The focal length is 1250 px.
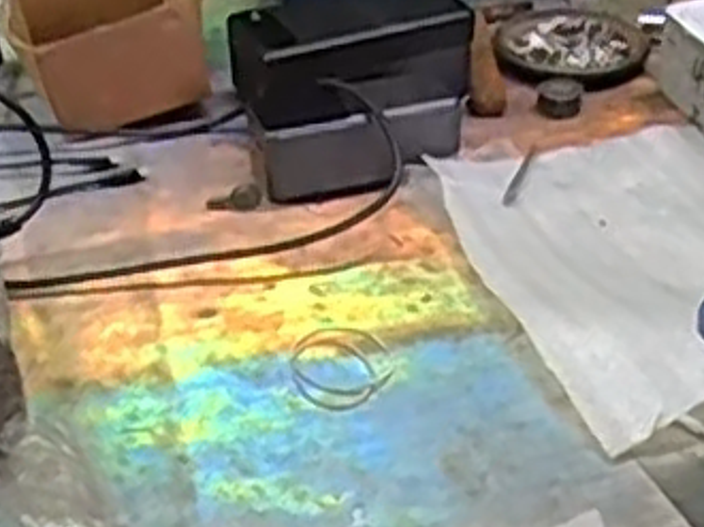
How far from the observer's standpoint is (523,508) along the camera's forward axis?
55.5 centimetres

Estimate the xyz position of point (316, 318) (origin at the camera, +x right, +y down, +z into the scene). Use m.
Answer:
(-0.019, 0.030, 0.671)

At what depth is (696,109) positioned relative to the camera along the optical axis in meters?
0.818

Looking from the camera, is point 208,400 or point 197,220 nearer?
point 208,400

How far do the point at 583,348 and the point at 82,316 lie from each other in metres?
0.268

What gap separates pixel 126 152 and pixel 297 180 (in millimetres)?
124

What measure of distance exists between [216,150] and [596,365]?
0.319 m

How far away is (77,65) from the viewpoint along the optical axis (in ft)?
2.639

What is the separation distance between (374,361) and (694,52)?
0.328 meters

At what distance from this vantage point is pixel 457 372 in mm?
638

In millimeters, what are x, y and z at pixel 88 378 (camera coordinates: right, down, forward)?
(-134, 58, 634)

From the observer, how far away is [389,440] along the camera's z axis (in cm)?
59.3

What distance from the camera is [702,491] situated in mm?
560

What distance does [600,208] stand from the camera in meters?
0.746

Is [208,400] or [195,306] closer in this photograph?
[208,400]

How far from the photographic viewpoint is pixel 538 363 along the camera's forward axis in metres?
0.631

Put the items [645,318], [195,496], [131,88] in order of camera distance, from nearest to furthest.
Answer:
1. [195,496]
2. [645,318]
3. [131,88]

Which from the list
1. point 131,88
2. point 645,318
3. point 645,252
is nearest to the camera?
point 645,318

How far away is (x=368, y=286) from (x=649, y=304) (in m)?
0.153

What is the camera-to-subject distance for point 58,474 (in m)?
0.552

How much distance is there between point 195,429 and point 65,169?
0.256 metres

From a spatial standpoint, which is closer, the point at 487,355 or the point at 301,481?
the point at 301,481

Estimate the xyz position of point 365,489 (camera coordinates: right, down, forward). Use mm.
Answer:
(6, 103, 566)
